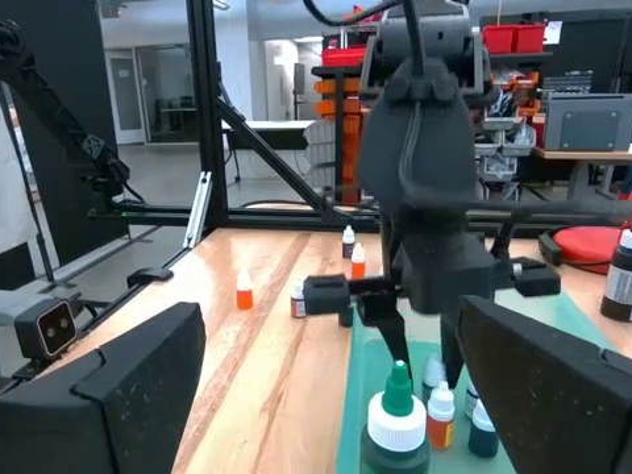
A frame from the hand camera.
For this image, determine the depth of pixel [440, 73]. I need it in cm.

Approximately 22.5 centimetres.

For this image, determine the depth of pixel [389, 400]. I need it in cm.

Approximately 21.4 centimetres.

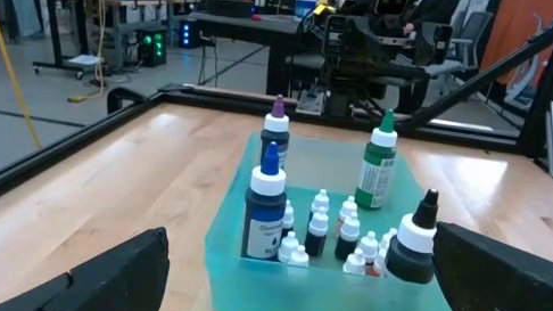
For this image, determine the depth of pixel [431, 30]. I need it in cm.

Approximately 52.5 centimetres.

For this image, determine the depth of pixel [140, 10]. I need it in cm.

Approximately 367.2 centimetres.

